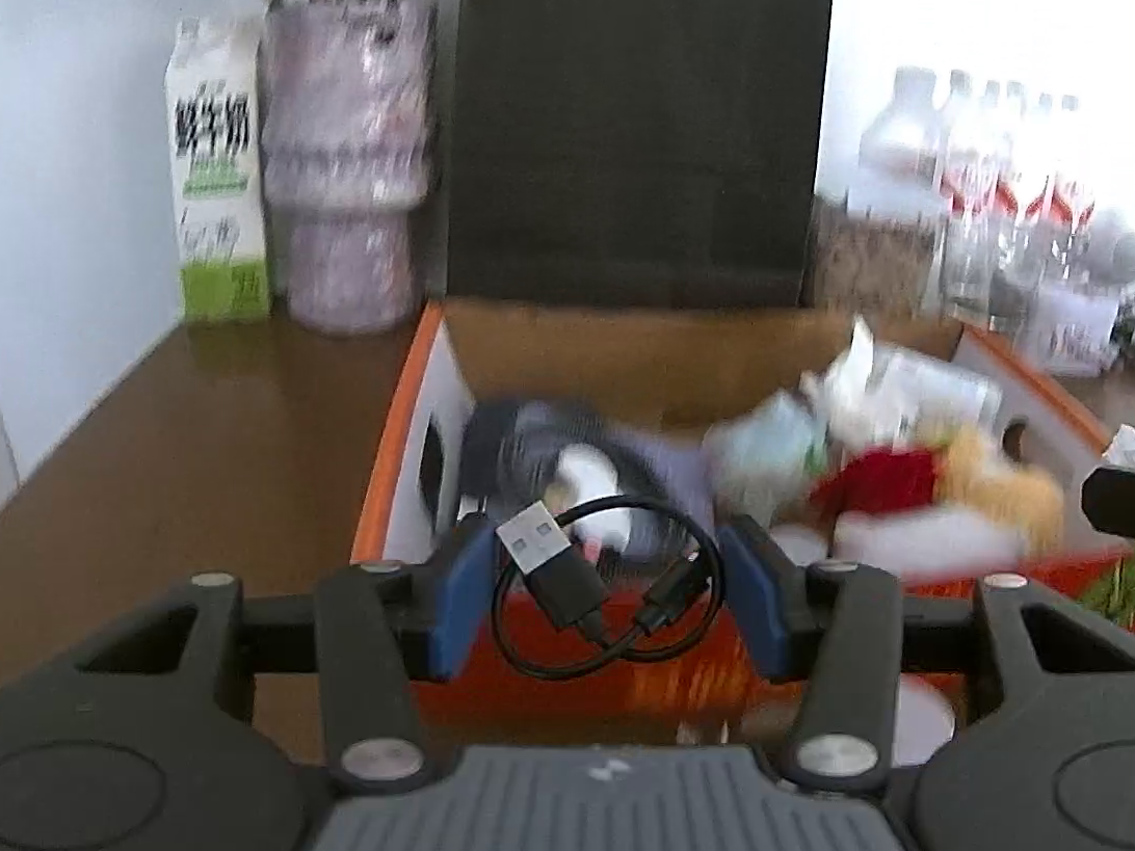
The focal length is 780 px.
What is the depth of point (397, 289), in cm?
56.9
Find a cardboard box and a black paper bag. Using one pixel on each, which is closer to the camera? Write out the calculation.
Cardboard box: at (656, 370), depth ≈ 44.6 cm
Black paper bag: at (632, 122), depth ≈ 51.4 cm
Depths: 44.6 < 51.4
Answer: cardboard box
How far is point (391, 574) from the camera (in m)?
0.10
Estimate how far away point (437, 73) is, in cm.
54.0
